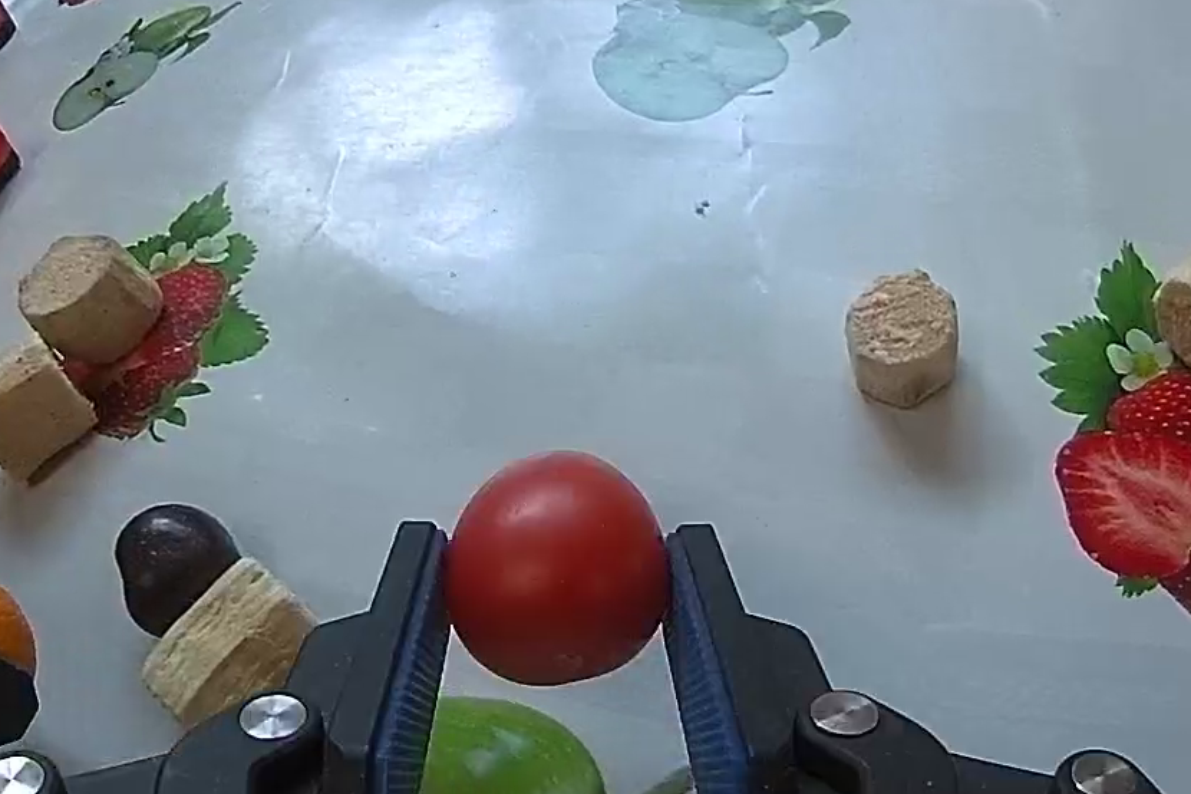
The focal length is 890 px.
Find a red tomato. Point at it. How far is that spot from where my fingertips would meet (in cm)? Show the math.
Where the fingertips would meet: pixel (557, 565), depth ≈ 12.9 cm
Red tomato: pixel (554, 553), depth ≈ 11.0 cm
Ahead = object depth - fingertip depth = 11.0 - 12.9 = -1.9 cm
Right of the fingertips ≈ -0.1 cm
Down from the fingertips ≈ -0.7 cm
Total distance = sqrt(ahead^2 + right^2 + down^2) = sqrt((-1.9)^2 + (-0.1)^2 + (-0.7)^2) = 2.0 cm
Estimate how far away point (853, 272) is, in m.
0.20
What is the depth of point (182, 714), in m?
0.14
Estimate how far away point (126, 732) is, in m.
0.16
